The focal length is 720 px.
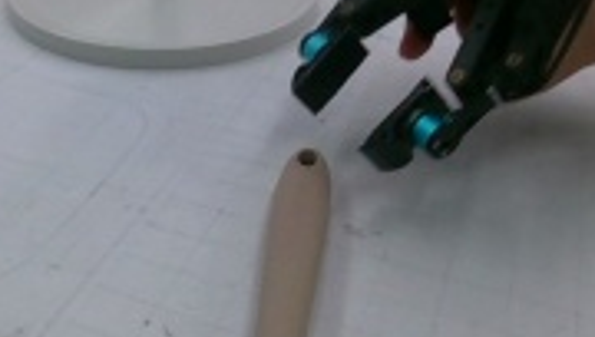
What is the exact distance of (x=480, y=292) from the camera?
0.279 meters

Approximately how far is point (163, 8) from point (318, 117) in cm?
13.9

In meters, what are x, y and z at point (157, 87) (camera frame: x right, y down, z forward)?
(-0.077, -0.044, 0.385)

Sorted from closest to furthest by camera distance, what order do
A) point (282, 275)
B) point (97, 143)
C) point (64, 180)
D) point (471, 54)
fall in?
1. point (282, 275)
2. point (471, 54)
3. point (64, 180)
4. point (97, 143)

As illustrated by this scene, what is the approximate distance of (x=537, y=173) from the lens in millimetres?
348

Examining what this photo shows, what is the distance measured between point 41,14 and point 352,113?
201 millimetres

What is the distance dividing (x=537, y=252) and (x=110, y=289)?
6.71 inches

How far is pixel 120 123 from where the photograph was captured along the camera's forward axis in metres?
0.354

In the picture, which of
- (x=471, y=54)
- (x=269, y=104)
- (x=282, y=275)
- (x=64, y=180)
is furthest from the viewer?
(x=269, y=104)

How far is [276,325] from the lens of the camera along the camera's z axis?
0.787ft

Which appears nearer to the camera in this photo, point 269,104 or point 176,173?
point 176,173

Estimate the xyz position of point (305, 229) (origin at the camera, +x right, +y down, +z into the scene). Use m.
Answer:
(0.002, 0.023, 0.278)

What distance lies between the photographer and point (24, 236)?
11.00 inches

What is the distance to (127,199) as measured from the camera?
30.5 cm

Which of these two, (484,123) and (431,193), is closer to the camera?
(431,193)

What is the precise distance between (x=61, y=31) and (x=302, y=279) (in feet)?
0.783

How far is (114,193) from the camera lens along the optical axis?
0.307 m

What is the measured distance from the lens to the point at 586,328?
269mm

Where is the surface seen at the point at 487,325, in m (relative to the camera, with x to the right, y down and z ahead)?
(0.067, 0.056, 0.266)

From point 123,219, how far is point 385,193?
0.378 feet

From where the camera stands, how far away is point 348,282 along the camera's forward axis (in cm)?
27.7

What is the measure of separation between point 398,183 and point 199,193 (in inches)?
3.55
